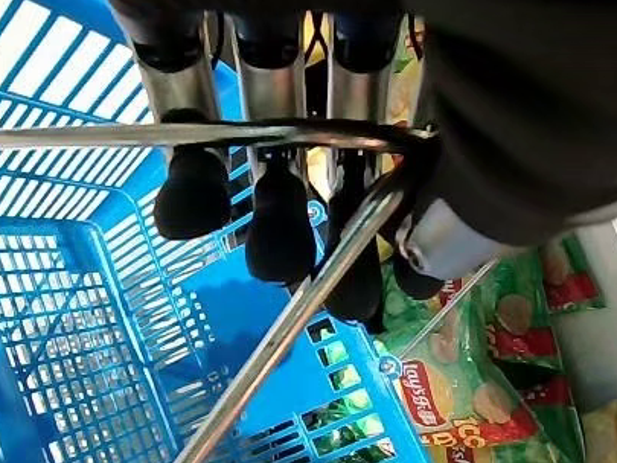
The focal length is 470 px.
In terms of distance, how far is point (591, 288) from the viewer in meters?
0.52

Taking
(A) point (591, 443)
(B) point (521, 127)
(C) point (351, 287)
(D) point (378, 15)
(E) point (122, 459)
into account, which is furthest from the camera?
(A) point (591, 443)

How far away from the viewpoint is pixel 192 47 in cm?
10.6

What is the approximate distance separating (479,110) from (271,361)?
0.231ft

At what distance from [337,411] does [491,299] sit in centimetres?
24.9

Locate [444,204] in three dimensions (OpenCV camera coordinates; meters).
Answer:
(0.023, -0.004, 0.084)

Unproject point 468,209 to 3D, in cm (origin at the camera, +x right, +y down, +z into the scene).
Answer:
(2.6, -0.3, 7.9)

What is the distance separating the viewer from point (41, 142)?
0.11 meters

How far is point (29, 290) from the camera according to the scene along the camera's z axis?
1.064 ft

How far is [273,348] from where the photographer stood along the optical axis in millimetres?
108

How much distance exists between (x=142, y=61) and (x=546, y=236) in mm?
89

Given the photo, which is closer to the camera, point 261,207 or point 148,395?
point 261,207

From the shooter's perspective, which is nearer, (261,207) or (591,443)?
(261,207)

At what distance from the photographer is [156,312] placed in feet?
1.23

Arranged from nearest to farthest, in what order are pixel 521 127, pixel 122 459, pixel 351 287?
pixel 521 127 < pixel 351 287 < pixel 122 459

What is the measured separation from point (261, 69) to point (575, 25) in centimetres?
7.7

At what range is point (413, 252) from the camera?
10.2 centimetres

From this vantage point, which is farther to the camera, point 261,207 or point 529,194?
point 261,207

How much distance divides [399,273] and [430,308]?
0.41 metres

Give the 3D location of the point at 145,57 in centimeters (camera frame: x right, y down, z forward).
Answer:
(-3.5, -3.8, 10.6)

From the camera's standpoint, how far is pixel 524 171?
0.215 ft

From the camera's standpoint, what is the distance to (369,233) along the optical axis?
0.333 ft

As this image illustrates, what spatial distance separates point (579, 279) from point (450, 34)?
54.9cm
